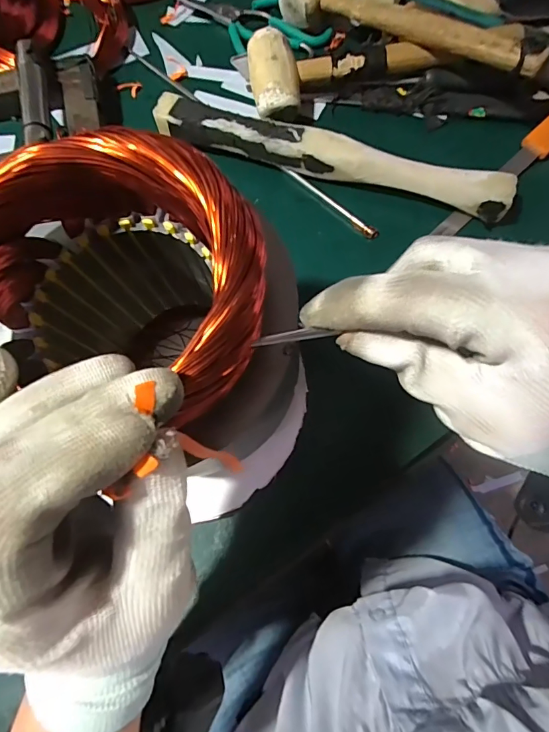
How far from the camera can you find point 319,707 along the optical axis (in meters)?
0.28

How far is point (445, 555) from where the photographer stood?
477mm

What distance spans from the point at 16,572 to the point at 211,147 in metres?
0.39

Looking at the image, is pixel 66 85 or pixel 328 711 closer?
pixel 328 711

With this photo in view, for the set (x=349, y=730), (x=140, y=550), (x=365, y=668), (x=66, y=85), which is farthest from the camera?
(x=66, y=85)

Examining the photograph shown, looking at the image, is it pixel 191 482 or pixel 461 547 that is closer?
pixel 191 482

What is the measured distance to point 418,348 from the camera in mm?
162

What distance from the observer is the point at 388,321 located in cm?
14.9

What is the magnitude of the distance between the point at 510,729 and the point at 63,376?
0.25 meters

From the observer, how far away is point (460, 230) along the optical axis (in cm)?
38.6

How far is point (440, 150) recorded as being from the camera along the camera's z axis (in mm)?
415

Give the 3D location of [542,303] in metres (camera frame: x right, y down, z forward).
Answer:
(0.084, -0.020, 0.134)

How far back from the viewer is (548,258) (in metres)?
0.14

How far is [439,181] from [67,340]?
324 millimetres

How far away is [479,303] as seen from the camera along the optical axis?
13.4cm

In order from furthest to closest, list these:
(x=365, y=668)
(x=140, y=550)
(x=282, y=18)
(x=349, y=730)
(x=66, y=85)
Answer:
(x=282, y=18)
(x=66, y=85)
(x=365, y=668)
(x=349, y=730)
(x=140, y=550)

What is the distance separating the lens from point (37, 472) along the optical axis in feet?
0.36

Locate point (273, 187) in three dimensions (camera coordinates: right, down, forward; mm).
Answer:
(-1, -167, 399)

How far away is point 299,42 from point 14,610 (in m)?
0.54

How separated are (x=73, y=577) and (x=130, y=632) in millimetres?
29

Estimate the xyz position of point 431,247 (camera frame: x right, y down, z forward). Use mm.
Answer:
(60, -45, 161)

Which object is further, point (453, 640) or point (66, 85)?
point (66, 85)

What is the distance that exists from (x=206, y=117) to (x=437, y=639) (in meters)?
0.46
